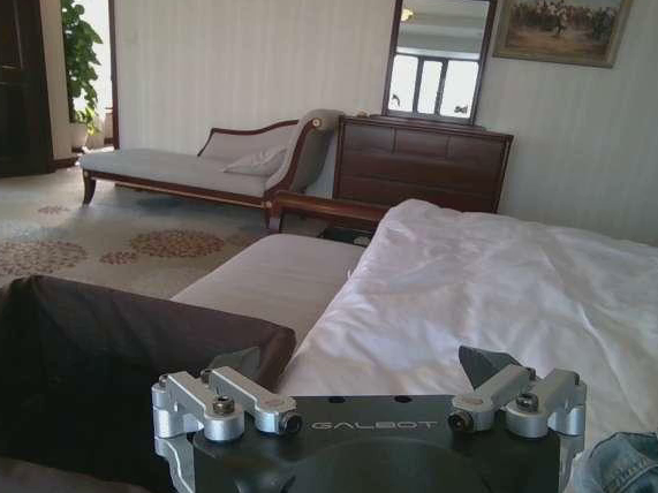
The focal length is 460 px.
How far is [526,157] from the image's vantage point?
341.4 cm

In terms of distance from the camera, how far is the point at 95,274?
2.320m

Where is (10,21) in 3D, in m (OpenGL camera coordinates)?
(-2.691, 1.907, -3.879)

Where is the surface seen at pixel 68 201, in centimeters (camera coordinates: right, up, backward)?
(-203.4, 35.5, -356.0)

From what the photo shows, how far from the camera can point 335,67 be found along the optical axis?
140.32 inches

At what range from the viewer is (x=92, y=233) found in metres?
2.925

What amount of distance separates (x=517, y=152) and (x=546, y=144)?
0.207 meters

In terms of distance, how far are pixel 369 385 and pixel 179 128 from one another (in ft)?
12.788

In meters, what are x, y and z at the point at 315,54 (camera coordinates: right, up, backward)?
(-0.108, 1.506, -3.576)

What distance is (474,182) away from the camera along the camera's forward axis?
10.069 ft

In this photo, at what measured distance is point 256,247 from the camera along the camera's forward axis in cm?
160.2

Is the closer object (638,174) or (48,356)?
(48,356)

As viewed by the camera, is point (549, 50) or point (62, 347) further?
point (549, 50)

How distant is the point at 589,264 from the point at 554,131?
2505mm

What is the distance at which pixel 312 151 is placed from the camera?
3.221 metres

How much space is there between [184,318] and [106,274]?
193.8 centimetres

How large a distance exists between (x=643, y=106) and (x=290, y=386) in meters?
3.640

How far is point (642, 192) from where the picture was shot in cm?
328.9

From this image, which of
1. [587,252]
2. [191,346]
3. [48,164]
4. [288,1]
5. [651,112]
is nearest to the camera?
[191,346]

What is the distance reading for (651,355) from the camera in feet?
2.396

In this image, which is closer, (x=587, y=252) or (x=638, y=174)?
(x=587, y=252)

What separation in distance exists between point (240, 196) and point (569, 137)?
8.002 feet

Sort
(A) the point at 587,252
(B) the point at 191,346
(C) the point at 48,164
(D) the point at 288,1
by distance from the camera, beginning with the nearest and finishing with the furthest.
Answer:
1. (B) the point at 191,346
2. (A) the point at 587,252
3. (D) the point at 288,1
4. (C) the point at 48,164
